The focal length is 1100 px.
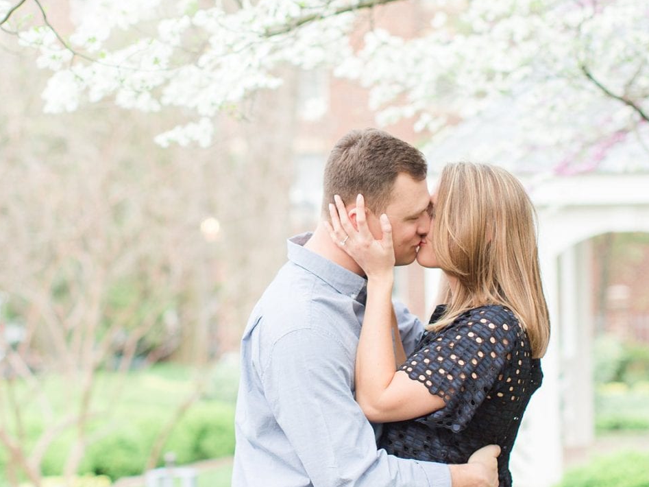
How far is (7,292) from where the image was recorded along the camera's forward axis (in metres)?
10.6

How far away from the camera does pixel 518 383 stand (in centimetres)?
281

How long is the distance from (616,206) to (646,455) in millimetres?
2454

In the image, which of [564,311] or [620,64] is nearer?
[620,64]

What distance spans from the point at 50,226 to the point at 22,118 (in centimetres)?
105

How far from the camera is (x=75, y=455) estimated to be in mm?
9813

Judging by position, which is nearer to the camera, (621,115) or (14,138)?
(621,115)

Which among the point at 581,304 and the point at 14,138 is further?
the point at 581,304

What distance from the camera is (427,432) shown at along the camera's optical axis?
2765mm

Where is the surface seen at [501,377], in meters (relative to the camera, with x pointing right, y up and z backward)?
(0.44, -0.33, -2.75)

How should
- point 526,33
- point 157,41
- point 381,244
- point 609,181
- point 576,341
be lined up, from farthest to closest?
point 576,341 > point 609,181 > point 526,33 > point 157,41 > point 381,244

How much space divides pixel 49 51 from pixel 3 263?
5826 millimetres

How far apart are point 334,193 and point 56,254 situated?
8.11 meters

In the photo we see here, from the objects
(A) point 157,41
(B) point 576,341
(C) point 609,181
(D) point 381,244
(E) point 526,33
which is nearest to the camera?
(D) point 381,244

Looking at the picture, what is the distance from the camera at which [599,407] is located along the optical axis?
1497cm

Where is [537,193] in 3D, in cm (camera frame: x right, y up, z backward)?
(174, 41, -893)

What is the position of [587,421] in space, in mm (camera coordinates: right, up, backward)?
(3076, -2077, -12832)

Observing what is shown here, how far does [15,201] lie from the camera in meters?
10.0

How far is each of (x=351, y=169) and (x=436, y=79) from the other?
13.2 feet

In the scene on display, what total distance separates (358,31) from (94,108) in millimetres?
5293

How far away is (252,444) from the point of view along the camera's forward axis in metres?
2.88

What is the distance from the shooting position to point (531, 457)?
9678 mm

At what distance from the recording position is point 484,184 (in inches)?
111
